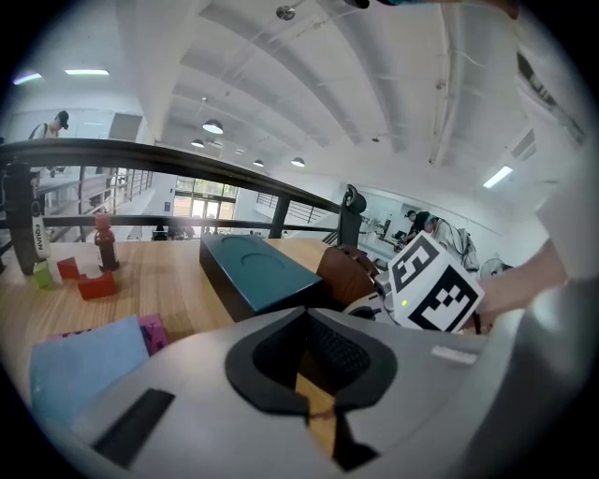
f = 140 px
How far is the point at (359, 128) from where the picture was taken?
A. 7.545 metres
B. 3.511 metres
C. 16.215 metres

B

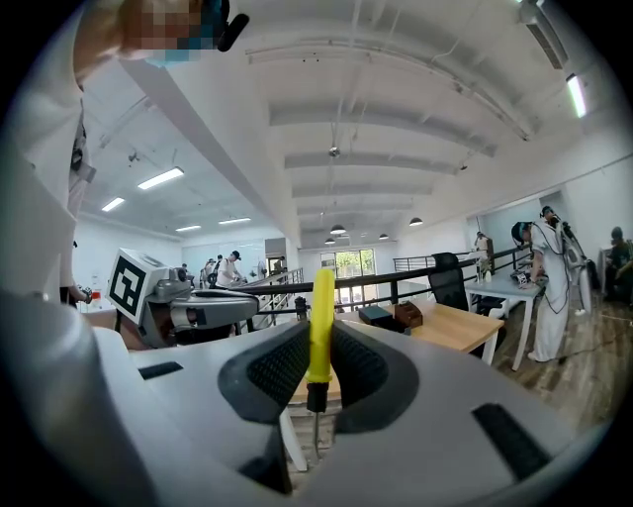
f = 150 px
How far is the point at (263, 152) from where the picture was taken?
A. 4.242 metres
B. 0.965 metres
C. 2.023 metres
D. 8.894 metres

C

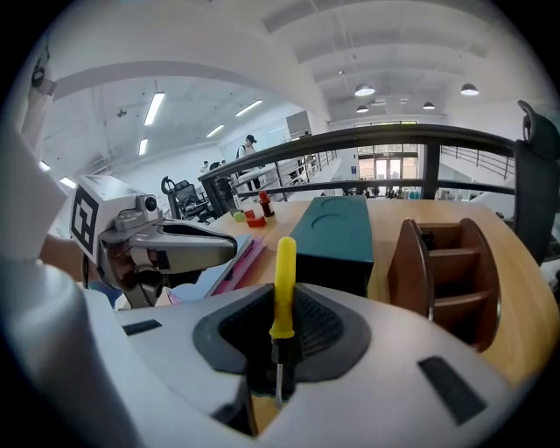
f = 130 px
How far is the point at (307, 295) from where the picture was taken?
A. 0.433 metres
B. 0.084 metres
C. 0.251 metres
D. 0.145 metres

B

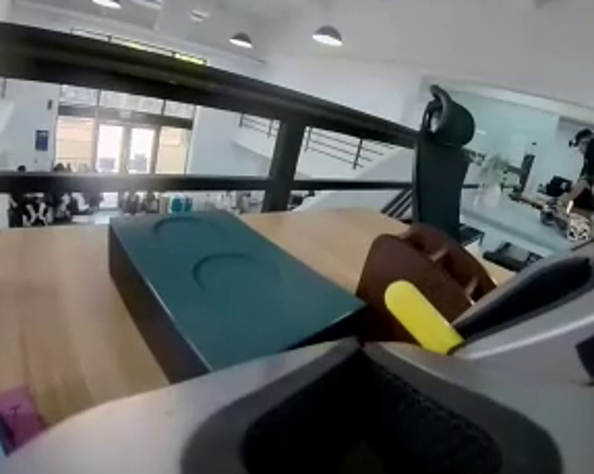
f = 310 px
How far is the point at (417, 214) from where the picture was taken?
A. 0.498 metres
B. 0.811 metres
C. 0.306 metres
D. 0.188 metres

B

